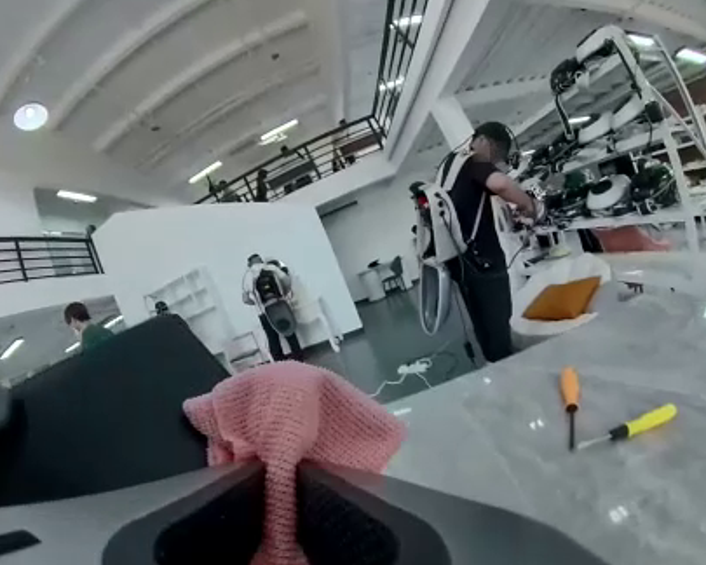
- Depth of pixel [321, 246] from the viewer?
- Roughly 3.90 m.
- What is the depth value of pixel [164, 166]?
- Roughly 6.21 m.
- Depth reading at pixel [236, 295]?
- Roughly 3.74 m.
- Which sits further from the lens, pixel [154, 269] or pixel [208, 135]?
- Pixel [208, 135].
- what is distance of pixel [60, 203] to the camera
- Roughly 3.52 m.
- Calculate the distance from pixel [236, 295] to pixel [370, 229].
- Roughly 3.49 m.
